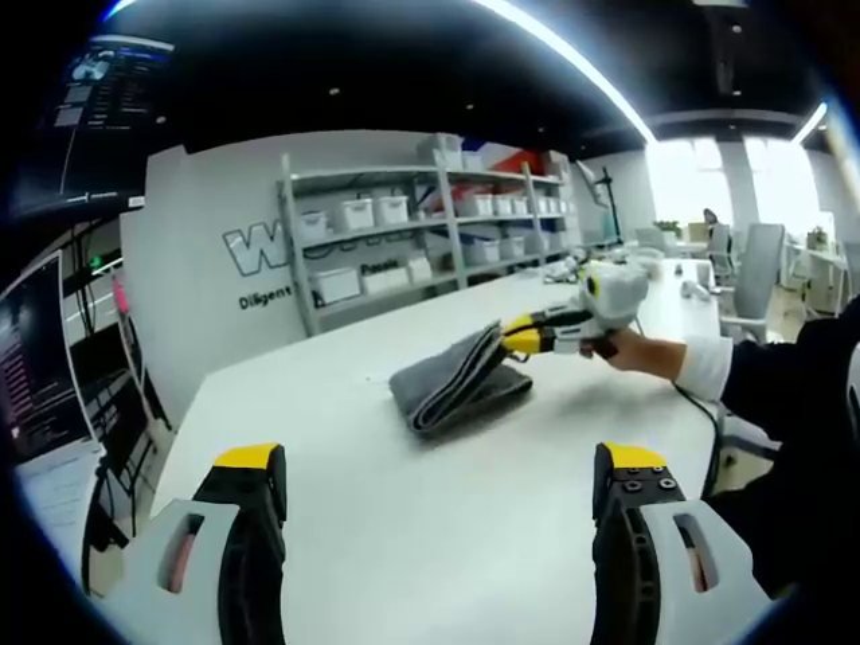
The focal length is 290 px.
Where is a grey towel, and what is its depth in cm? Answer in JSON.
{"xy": [466, 376], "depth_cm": 34.7}
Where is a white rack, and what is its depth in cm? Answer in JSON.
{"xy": [339, 180], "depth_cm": 224.4}
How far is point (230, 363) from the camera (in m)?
2.147
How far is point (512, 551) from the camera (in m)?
0.172
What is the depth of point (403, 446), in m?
0.349
